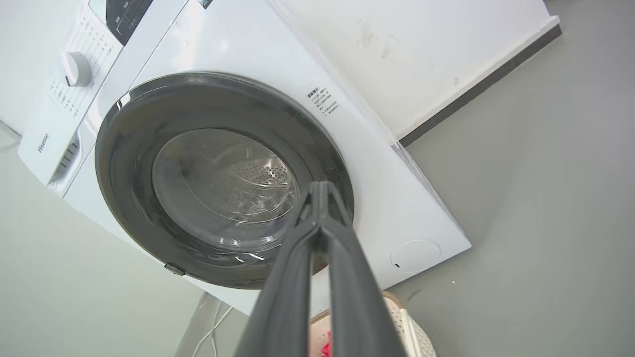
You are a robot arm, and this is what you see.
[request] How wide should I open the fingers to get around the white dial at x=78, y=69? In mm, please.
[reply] 39 millimeters
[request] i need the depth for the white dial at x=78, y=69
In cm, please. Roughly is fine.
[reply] 38 centimeters
